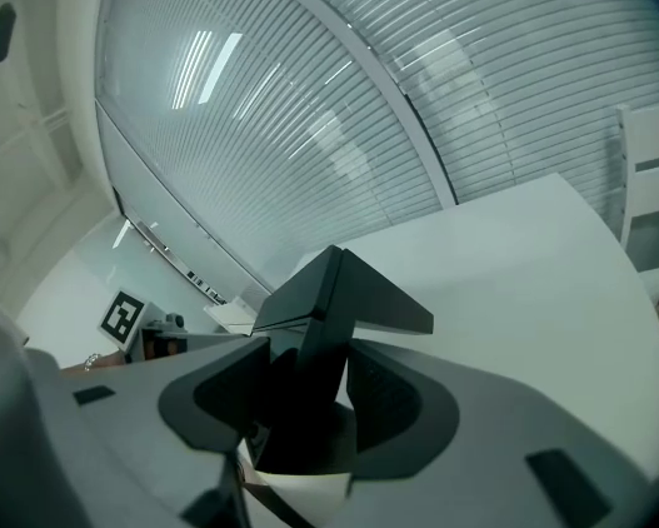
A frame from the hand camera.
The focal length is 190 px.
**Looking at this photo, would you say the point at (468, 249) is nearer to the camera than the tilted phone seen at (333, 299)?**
nope

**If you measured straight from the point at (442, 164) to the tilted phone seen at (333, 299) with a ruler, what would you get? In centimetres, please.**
around 42.2 centimetres

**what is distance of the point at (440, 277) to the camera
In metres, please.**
around 0.301 metres

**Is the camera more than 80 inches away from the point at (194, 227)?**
nope

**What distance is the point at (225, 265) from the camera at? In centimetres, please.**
around 111.3 centimetres

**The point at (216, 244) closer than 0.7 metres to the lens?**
nope

